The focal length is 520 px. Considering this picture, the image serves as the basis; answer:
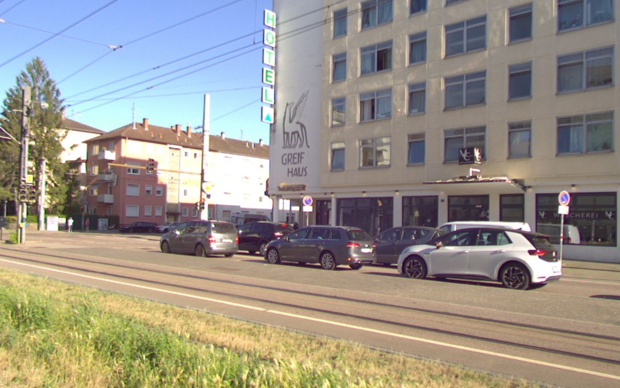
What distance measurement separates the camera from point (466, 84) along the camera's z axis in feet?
90.6

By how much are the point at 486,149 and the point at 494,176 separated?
2893 millimetres

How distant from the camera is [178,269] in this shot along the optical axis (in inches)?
549

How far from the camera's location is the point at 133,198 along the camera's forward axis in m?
68.4

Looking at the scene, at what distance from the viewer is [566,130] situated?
27.0 m

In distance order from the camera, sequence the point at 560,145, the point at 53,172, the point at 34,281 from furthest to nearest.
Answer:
the point at 53,172, the point at 560,145, the point at 34,281

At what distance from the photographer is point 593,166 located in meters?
23.3

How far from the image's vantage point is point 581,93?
936 inches

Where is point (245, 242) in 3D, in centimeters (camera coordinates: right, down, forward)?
(-310, 228, 2493)

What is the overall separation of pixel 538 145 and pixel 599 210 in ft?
12.7

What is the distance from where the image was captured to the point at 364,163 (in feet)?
104

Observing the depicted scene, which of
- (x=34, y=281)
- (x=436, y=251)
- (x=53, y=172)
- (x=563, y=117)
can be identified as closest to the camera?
(x=34, y=281)

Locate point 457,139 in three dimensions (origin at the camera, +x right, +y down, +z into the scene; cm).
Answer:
(798, -289, 2848)

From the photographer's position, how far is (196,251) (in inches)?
803

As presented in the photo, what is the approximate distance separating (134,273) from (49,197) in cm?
6203

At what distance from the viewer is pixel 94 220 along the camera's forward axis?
64432mm

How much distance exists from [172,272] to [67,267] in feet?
9.78

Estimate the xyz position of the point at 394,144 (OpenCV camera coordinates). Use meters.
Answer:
(4.91, -2.76, 30.24)

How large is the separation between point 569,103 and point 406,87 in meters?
8.82

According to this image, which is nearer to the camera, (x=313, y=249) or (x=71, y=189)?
(x=313, y=249)

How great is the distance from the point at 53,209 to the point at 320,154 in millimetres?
42853

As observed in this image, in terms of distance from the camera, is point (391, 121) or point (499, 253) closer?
point (499, 253)

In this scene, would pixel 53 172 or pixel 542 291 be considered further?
pixel 53 172
